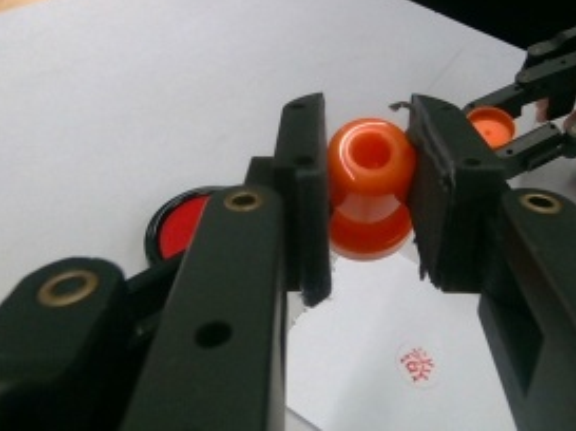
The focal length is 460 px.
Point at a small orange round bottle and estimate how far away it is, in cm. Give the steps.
Location: (370, 157)
Opposite edges: (371, 119), (371, 258)
Size in pixels = 258 − 119 = 139 px
True size ≈ 3.1 cm
Distance from the camera = focal length × true size ÷ size in pixels = 460 × 3.1 ÷ 139 = 10.3 cm
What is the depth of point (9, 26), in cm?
33.8
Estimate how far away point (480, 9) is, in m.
0.657
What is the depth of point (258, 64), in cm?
37.3
